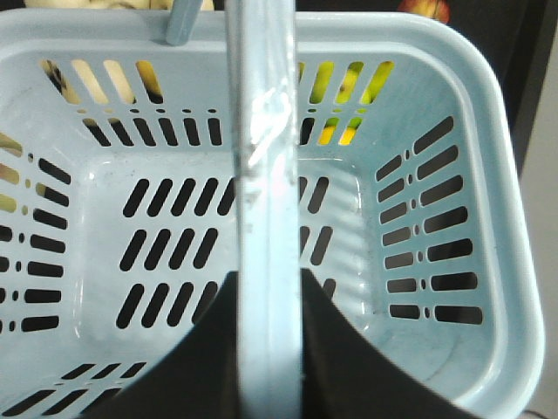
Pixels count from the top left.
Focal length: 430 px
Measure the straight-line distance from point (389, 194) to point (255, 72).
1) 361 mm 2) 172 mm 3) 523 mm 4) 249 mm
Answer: 4
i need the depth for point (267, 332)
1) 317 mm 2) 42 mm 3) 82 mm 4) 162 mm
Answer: 3
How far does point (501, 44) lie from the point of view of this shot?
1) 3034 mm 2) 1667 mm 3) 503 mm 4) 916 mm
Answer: 3
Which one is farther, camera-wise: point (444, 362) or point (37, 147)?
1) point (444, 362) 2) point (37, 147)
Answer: 2
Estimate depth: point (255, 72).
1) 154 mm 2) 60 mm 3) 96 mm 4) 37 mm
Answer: 3
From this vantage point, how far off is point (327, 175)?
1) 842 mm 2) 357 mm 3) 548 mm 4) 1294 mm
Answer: 2
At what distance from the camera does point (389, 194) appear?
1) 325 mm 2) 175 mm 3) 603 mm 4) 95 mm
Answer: 1
